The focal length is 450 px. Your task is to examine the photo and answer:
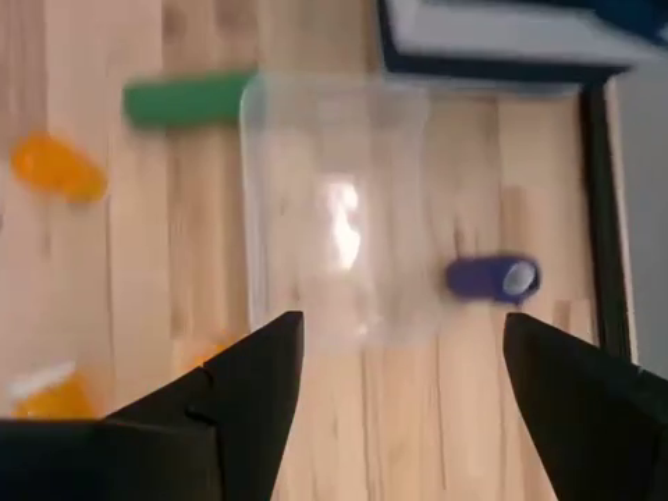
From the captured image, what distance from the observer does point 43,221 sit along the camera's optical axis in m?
0.363

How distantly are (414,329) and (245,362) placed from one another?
0.344 meters

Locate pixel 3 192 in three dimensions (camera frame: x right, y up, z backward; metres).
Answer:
(-0.254, 0.044, -0.360)

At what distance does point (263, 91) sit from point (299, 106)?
34 millimetres

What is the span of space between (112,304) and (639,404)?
377 mm

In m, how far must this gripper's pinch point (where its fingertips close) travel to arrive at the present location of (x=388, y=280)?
0.298

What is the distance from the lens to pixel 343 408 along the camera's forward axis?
0.390 metres

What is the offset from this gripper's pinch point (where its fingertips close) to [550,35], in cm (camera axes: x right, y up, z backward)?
(13.1, 16.7, -19.1)

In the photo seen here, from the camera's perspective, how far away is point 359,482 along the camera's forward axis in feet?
1.271

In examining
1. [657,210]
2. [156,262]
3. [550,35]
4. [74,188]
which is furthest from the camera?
[657,210]

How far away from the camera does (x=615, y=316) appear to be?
1.405 ft

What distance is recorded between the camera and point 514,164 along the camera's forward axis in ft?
1.422

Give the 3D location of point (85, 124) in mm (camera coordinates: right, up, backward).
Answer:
(-200, 102, -375)

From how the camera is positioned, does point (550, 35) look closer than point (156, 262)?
Yes

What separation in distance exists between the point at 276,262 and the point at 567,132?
12.65 inches

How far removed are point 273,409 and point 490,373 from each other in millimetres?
378

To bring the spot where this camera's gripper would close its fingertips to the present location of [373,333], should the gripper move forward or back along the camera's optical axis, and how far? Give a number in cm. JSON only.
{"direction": "forward", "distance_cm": 29.0}

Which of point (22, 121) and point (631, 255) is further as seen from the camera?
point (631, 255)

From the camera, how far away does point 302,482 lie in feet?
1.246

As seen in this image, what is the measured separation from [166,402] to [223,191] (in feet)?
1.116

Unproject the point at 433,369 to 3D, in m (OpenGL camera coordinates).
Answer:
(0.091, -0.109, -0.405)

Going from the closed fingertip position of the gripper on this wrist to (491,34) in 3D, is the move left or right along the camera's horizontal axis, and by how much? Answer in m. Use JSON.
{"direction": "right", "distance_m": 0.090}

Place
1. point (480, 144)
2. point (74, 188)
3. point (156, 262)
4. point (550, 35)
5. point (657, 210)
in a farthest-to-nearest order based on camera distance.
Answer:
point (657, 210) > point (480, 144) > point (156, 262) > point (74, 188) > point (550, 35)

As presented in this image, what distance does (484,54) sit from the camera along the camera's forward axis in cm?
33.6

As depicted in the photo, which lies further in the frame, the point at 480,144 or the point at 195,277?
the point at 480,144

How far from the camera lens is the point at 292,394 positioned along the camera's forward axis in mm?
95

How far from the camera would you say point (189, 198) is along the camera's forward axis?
0.383m
